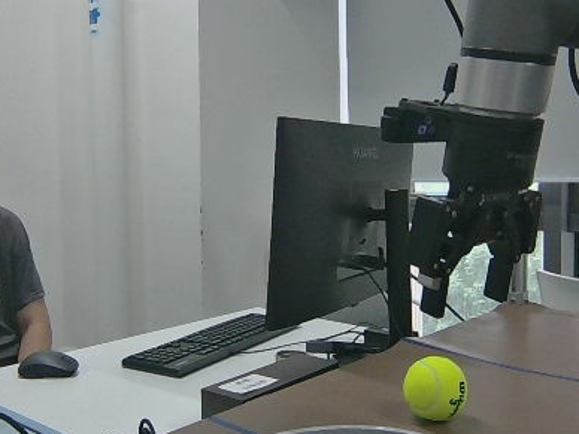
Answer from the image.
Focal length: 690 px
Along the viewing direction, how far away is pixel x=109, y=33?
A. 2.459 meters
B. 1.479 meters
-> A.
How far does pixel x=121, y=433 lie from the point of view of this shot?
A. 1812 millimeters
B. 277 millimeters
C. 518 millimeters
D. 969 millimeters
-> D.
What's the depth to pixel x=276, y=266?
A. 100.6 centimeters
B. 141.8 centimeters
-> A.
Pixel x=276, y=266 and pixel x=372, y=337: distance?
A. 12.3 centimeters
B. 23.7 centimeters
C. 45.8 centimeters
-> C.
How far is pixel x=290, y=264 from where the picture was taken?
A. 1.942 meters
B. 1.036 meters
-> B.
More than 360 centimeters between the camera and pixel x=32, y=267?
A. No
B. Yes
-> A.
